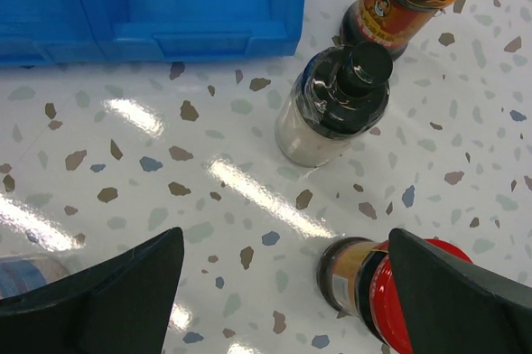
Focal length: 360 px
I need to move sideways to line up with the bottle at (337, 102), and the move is 0.030 metres right.
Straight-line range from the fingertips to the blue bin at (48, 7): 0.307 metres.
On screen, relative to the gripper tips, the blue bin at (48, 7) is higher.
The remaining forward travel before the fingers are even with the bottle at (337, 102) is 0.097 metres.
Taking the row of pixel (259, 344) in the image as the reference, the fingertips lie above it.
